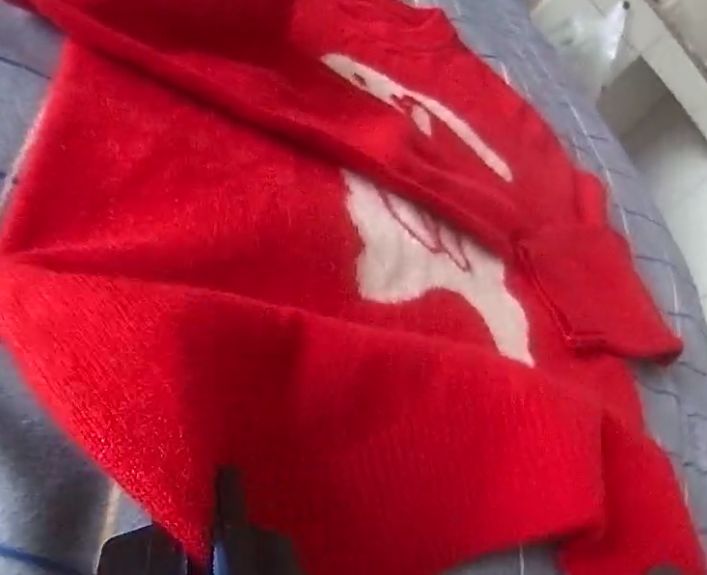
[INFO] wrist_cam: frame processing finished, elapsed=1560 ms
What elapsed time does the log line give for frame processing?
The log line gives an elapsed time of 1560 ms.

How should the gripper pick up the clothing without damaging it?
Pinch a fold gently and lift slowly.

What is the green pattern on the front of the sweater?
The pattern is white, not green.

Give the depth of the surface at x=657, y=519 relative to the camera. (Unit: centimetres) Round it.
It's about 22 cm away.

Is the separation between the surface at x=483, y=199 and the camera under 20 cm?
No

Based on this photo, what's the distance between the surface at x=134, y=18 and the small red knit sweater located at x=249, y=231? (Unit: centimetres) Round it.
About 11 cm.

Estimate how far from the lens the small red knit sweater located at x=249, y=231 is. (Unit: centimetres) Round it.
The depth is 18 cm.

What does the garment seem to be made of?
Soft, fuzzy knitted yarn.

